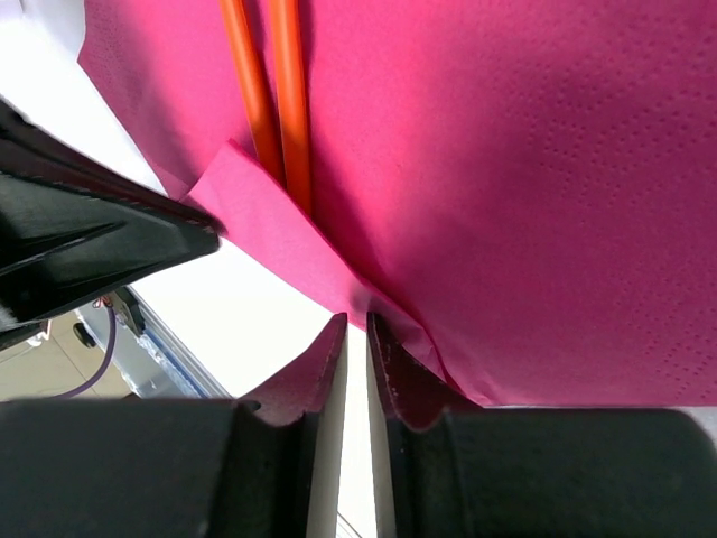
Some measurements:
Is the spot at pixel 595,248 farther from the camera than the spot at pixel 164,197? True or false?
false
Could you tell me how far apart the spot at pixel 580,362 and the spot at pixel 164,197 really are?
15.6 centimeters
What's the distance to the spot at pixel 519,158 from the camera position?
8.9 centimeters
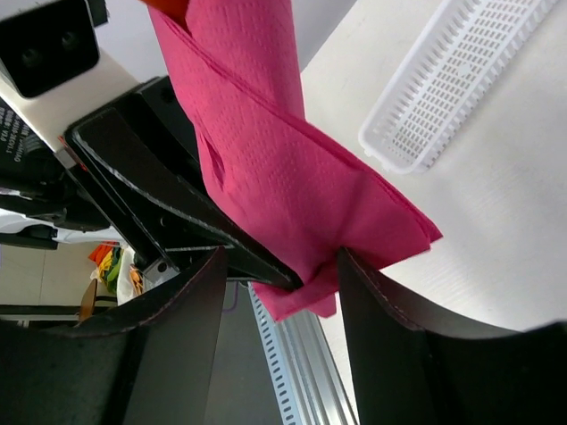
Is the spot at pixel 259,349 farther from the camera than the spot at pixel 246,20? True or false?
true
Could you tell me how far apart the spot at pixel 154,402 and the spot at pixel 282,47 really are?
9.2 centimeters
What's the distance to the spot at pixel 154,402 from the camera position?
7.1 centimeters
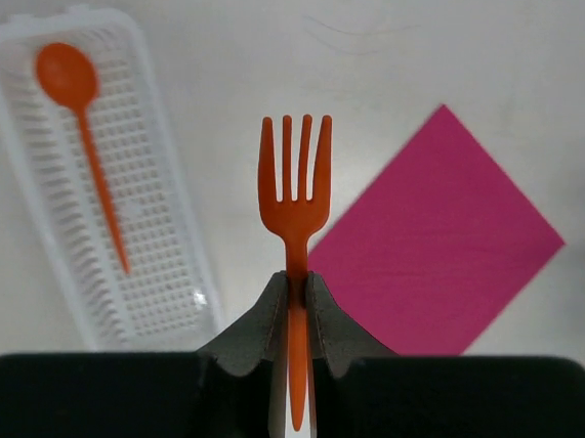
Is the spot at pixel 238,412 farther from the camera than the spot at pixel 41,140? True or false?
false
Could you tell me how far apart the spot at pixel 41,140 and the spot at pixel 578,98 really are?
46.0 centimeters
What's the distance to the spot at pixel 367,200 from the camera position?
35.8 centimeters
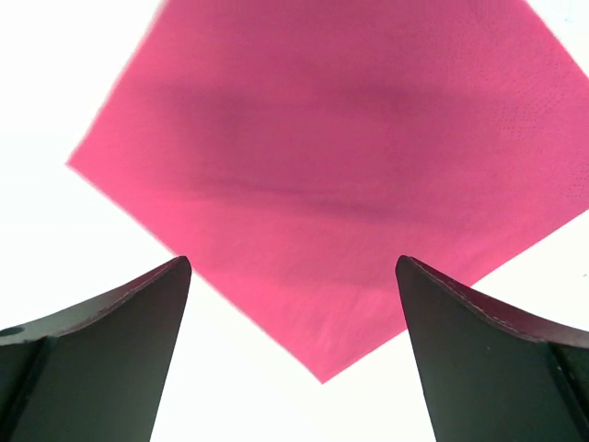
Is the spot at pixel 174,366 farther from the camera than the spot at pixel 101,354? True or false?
true
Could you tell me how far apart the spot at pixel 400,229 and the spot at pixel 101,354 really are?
14.5 centimeters
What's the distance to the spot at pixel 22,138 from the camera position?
20.2 centimeters
